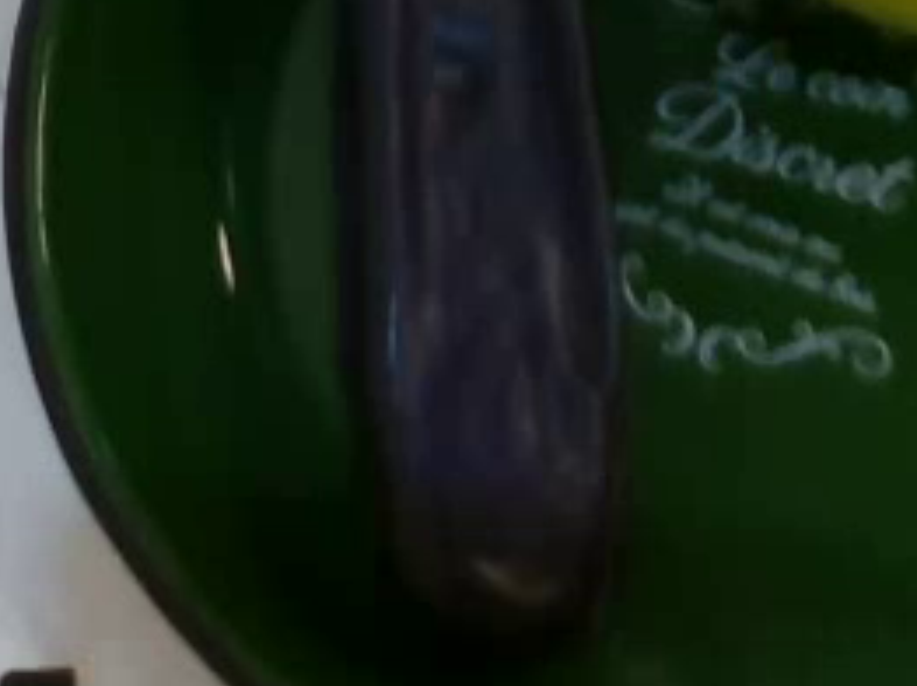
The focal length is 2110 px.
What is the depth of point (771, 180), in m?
0.329
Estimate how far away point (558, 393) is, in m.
0.293
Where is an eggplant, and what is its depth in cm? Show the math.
Location: (481, 274)
Edge pixels: (351, 85), (589, 69)
Span in pixels = √((589 − 351)² + (85 − 69)²) = 239 px
Real span ≈ 3.4 cm
Depth = focal length × real span ÷ span in pixels = 2110 × 3.4 ÷ 239 = 30.0 cm
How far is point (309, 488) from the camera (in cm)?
33.4
